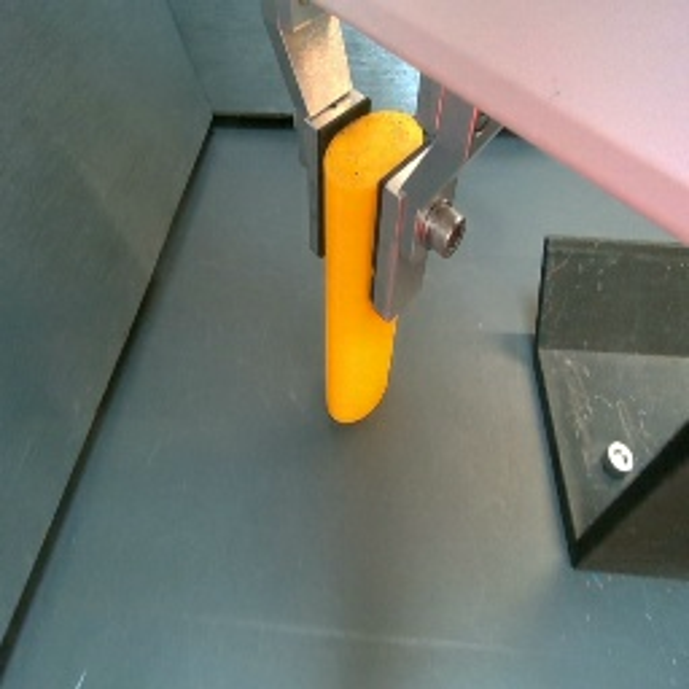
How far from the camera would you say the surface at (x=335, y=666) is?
about 15.0 centimeters

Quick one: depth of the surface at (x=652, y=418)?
about 18.5 centimeters

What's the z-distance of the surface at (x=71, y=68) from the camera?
about 22.7 centimeters

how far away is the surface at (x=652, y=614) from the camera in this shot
about 15.5 centimeters

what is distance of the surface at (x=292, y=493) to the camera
about 18.1 centimeters

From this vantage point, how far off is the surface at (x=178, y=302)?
about 23.4 centimeters

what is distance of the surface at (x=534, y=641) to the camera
about 15.2 centimeters

